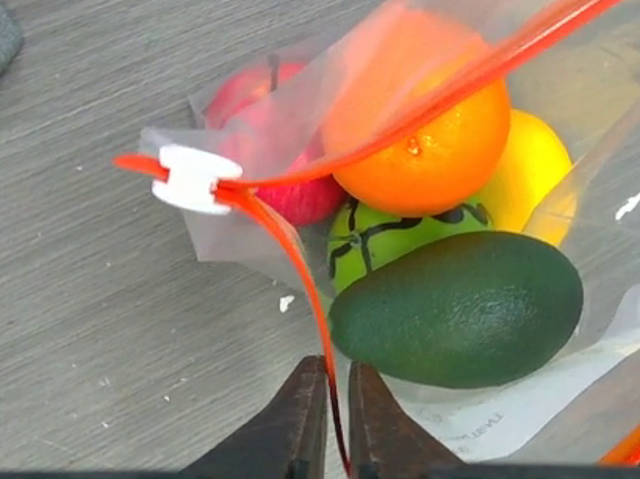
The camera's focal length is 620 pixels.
After applying np.flipud to the image, which would appear lower, the orange at (407, 180) or the green fruit at (473, 310)?
The orange
Turn the image upside down: which of the green fruit at (473, 310) or the orange at (407, 180) would now appear higher?
The green fruit
Is a rightward sweep from the image centre the one that risks meeting the green fruit at (473, 310)?
Yes
